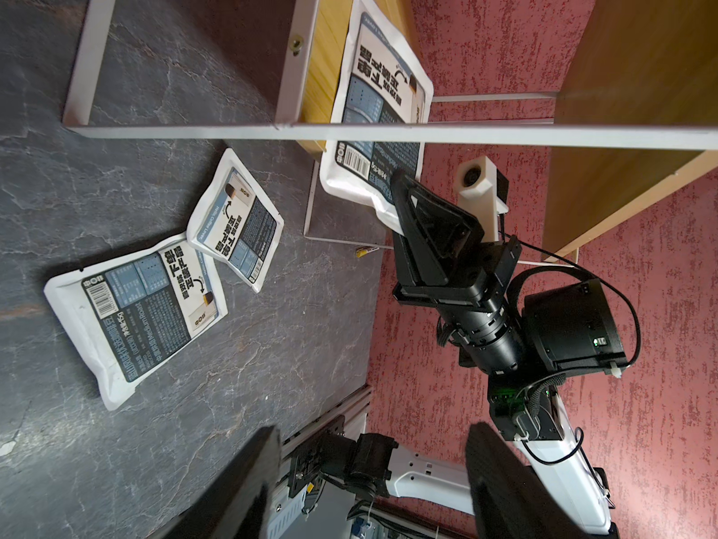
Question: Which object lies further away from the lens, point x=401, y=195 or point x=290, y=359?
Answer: point x=290, y=359

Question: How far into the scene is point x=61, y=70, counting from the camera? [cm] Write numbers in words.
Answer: nineteen centimetres

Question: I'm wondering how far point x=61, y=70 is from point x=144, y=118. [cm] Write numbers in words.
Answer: five centimetres

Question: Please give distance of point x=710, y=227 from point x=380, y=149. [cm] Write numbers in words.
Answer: ninety-two centimetres

